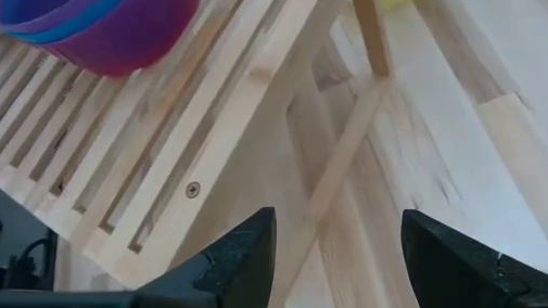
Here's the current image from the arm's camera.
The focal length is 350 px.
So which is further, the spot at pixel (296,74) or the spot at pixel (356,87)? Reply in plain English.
That's the spot at pixel (356,87).

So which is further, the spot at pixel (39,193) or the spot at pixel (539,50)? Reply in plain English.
That's the spot at pixel (539,50).

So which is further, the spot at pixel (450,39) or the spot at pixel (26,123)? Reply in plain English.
That's the spot at pixel (450,39).

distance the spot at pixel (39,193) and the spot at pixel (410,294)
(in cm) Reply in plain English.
28.0 cm

